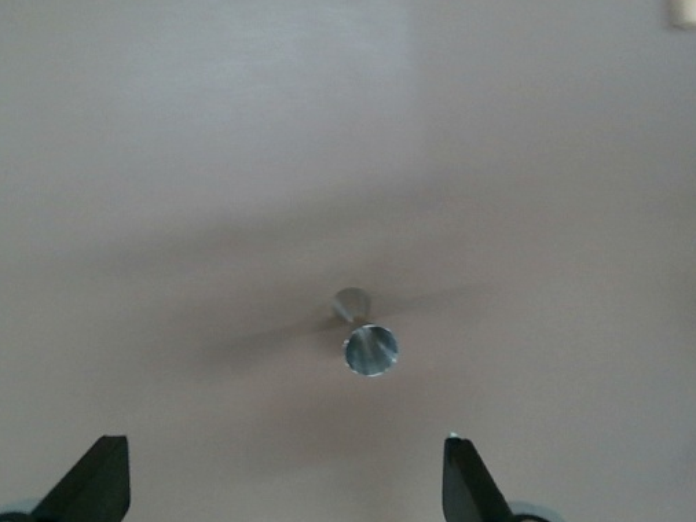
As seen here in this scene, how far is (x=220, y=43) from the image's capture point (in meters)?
0.480

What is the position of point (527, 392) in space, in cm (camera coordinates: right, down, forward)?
(20.7, 15.2, 63.0)

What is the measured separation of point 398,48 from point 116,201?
0.308 m

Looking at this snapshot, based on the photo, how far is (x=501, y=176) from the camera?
0.558 m

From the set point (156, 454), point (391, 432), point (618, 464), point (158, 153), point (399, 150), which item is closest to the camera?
point (158, 153)

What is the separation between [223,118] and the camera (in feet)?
1.633

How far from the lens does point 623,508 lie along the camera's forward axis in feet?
2.286

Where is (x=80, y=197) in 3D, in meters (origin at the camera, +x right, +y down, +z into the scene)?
(-0.256, -0.061, 0.494)

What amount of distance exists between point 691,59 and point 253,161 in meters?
0.461

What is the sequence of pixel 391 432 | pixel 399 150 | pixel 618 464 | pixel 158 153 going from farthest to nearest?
pixel 618 464 → pixel 391 432 → pixel 399 150 → pixel 158 153

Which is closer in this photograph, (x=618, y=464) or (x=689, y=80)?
(x=689, y=80)

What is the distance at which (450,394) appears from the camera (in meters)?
0.616

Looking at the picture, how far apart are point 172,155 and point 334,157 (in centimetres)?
15.7

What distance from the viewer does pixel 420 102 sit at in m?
0.525

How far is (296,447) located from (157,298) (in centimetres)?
22.8

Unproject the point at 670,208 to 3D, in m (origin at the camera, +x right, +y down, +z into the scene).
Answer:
(0.354, -0.059, 0.598)

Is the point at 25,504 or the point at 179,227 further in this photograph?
the point at 25,504

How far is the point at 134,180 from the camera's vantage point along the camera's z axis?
1.636 feet

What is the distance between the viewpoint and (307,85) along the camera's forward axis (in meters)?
0.502

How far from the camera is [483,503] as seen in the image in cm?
11.9

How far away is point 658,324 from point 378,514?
0.396 metres

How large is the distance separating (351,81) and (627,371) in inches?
18.35

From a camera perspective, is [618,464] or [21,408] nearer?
[21,408]
